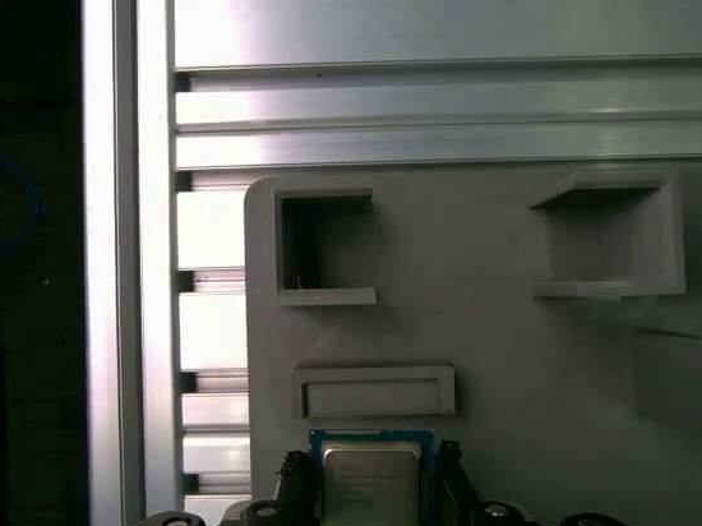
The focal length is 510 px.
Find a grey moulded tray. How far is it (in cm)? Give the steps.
Location: (613, 221)
Opposite edges: (547, 235), (681, 231)
Size in pixels = sqrt((681 - 547)**2 + (235 - 231)**2) = 134 px
Actual size ~ 4.7 cm
Depth = focal length * actual size / size in pixels = 510 * 4.7 / 134 = 17.9 cm
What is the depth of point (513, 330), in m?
0.191
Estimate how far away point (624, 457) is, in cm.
19.0
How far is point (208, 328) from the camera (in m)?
0.201
